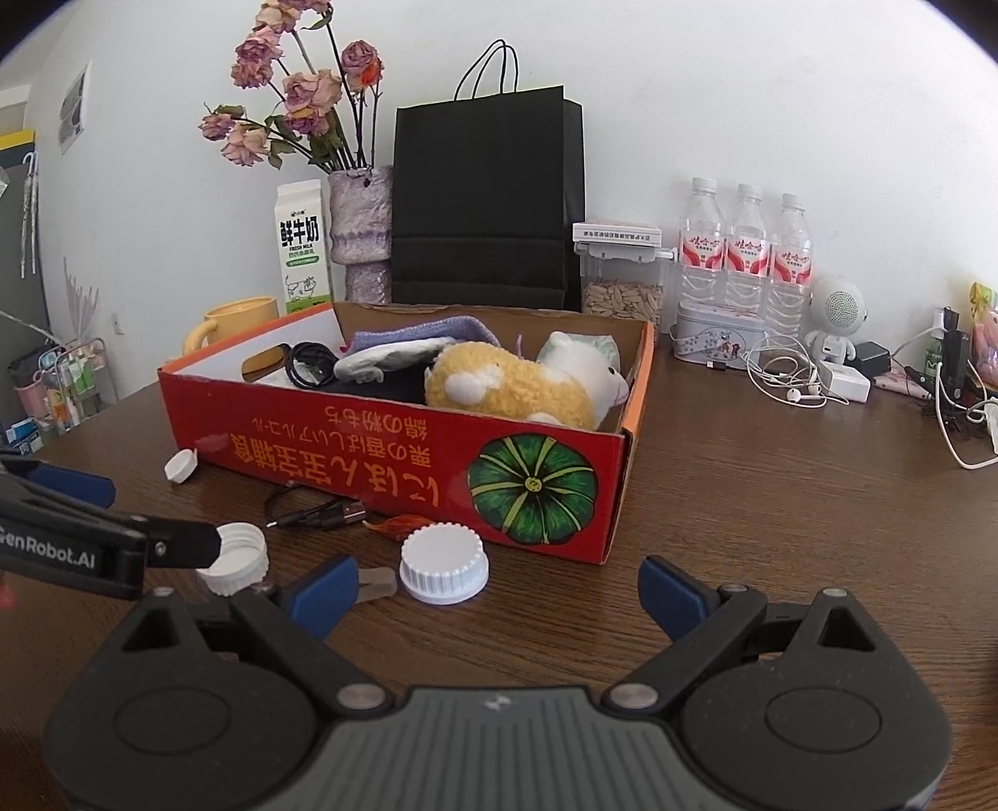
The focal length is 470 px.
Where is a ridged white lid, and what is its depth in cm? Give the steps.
Position in the image: (445, 564)
Opposite edges: (401, 564), (488, 564)
Apparent span = 488 − 401 = 87 px
Actual span ≈ 3.9 cm
Depth = focal length × actual span ÷ apparent span = 470 × 3.9 ÷ 87 = 21.1 cm
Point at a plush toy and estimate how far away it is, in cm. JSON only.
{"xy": [573, 390], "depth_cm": 26.0}
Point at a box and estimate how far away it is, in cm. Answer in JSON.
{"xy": [400, 457], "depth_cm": 22.2}
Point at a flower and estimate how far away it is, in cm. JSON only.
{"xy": [244, 147], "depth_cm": 48.4}
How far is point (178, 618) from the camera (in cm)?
6.7
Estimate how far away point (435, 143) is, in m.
0.521
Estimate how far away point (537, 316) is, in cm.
39.5
